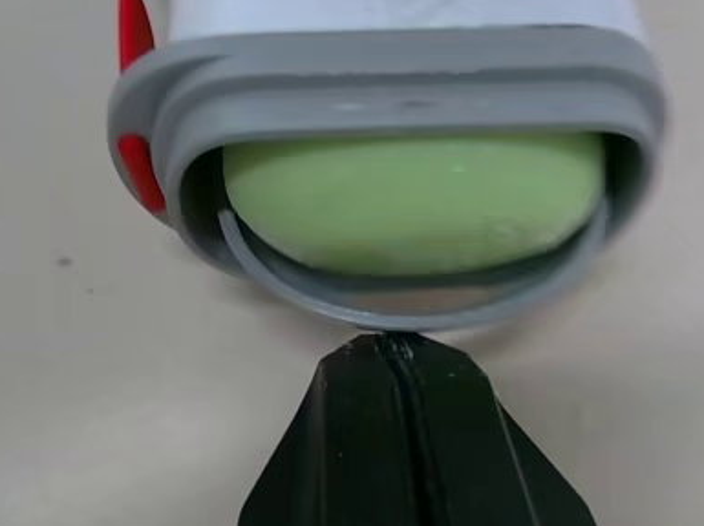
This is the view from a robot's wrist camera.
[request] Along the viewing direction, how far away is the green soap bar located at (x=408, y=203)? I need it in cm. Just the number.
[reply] 8.3
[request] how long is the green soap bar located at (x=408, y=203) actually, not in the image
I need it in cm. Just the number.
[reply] 4.4
